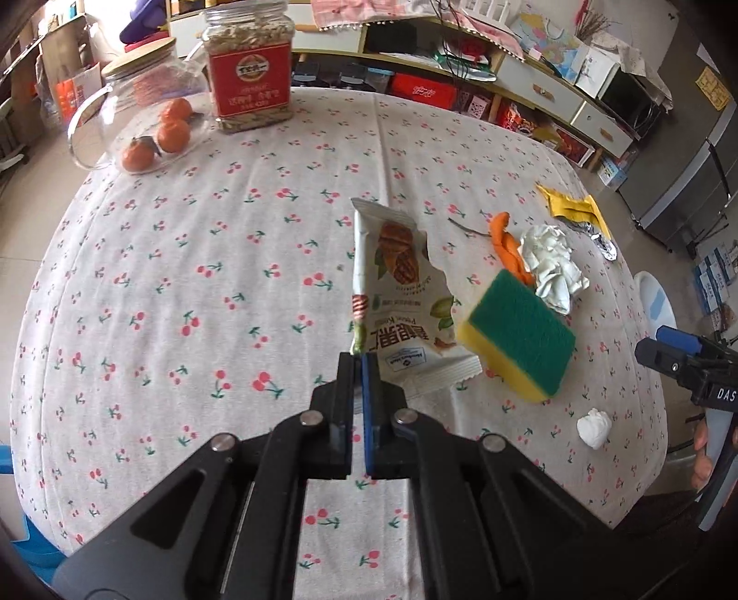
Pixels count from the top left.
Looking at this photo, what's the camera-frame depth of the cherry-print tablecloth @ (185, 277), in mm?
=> 176
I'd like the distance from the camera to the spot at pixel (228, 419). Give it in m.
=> 0.141
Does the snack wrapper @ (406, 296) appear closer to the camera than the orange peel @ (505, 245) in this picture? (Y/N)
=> Y.
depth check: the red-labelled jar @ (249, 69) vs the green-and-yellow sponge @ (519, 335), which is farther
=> red-labelled jar
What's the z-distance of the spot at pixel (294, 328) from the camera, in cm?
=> 17.3
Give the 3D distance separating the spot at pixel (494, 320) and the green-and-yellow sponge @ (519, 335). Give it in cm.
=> 2.2
